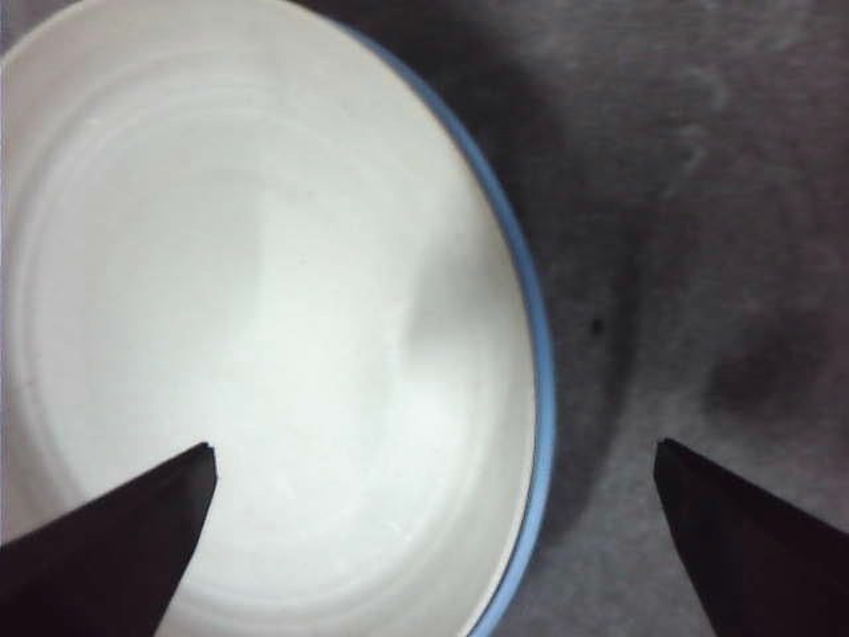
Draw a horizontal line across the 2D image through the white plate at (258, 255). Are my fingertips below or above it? Below.
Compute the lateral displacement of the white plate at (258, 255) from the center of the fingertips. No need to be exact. Left: 5 cm.
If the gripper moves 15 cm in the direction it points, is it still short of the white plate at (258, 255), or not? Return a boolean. False
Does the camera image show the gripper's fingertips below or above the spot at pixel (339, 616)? Above.
